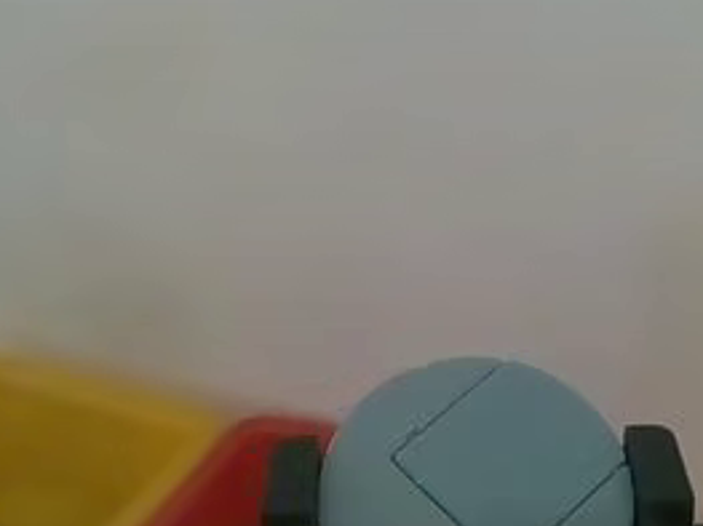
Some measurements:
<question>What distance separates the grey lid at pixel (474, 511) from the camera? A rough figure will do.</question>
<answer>I'd say 15 cm.</answer>
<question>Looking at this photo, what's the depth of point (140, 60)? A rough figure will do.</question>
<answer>Around 37 cm.</answer>
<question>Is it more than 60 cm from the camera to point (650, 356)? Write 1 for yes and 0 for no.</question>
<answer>0</answer>
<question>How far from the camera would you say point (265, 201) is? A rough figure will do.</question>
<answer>Approximately 37 cm.</answer>
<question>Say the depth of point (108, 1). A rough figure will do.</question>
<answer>Point (108, 1) sits about 36 cm away.</answer>
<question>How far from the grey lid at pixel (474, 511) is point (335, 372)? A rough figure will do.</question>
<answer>I get 26 cm.</answer>
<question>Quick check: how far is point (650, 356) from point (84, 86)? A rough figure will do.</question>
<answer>Just about 22 cm.</answer>
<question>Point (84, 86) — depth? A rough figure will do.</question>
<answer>It's 39 cm away.</answer>
